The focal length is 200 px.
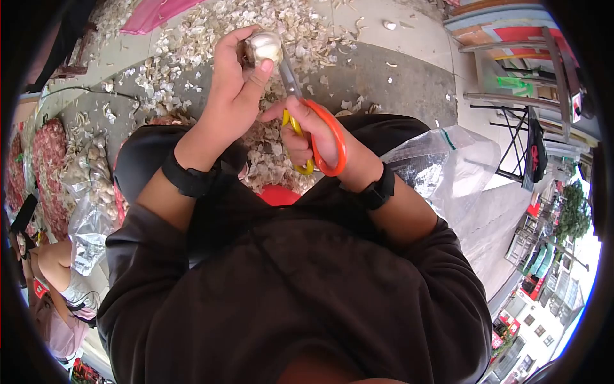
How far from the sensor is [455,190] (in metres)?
0.348

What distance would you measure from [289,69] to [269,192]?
0.538 metres

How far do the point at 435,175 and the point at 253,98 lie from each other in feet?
1.095

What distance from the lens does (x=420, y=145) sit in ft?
0.932

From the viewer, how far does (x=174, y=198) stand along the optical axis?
0.202 meters

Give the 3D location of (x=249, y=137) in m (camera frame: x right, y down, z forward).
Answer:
(-0.209, -0.195, 0.687)

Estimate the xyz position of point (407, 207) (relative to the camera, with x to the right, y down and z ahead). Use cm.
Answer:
(15.7, 2.5, 27.6)

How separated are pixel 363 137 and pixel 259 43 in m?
0.258

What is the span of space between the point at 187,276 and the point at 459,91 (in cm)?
143.9

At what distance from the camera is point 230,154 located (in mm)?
545

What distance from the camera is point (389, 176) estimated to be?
0.847 ft

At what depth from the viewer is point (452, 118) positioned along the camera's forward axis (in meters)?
0.862

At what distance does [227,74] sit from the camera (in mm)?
161

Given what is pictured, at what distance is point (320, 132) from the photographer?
0.213m

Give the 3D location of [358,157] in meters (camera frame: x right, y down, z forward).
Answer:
(0.068, -0.043, 0.250)

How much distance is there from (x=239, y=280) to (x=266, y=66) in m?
0.223

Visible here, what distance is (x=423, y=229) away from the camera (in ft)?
0.906

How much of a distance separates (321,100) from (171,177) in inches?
25.80
